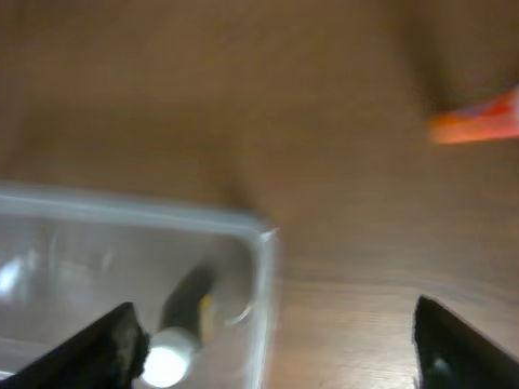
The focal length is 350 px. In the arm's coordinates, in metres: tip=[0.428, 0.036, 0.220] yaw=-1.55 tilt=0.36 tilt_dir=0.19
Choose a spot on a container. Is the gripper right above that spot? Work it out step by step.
Container: pixel (41, 254)
Where the gripper would land: (279, 212)
Offset right in the image ≈ -0.234 m
Offset up in the image ≈ -0.046 m
Image right, in the arm's axes = (cos(yaw), sin(yaw)) = (cos(-1.55), sin(-1.55)) = (0.021, -1.000)
Image up, in the arm's axes = (-sin(yaw), cos(yaw)) = (1.000, 0.021)
Move = offset right * image right + offset up * image up = -0.234 * (0.021, -1.000) + (-0.046) * (1.000, 0.021) = (-0.051, 0.233) m
Target = tip + move = (0.428, 0.036) + (-0.051, 0.233) = (0.377, 0.269) m
Distance to move = sqrt((-0.051)^2 + 0.233^2) = 0.239 m
Lined up (within 0.02 m)? 0.239 >= 0.02, so no
